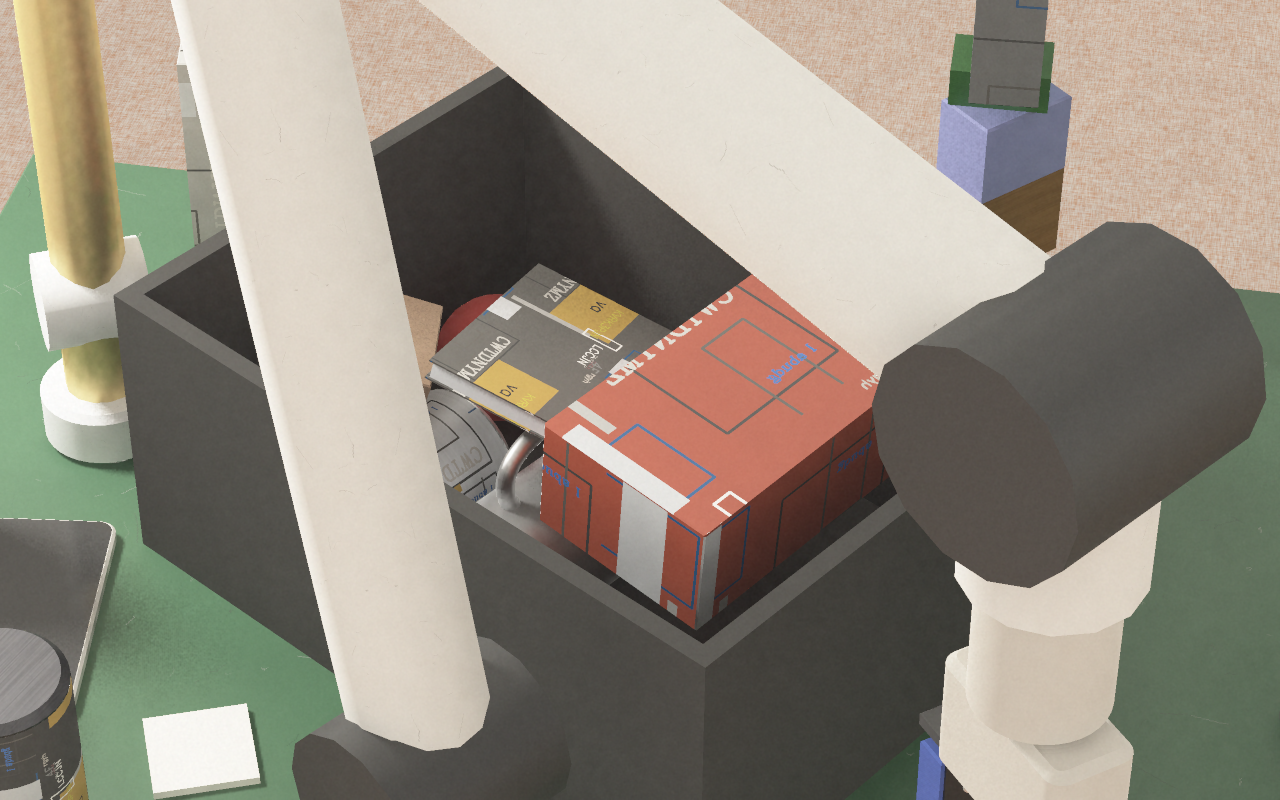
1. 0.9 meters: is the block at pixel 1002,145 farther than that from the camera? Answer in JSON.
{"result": true}
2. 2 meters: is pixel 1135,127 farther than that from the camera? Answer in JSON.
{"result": true}
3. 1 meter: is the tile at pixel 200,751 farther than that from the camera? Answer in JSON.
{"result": true}
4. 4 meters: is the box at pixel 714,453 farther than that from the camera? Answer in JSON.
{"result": false}
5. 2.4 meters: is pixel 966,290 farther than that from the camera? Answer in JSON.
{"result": false}
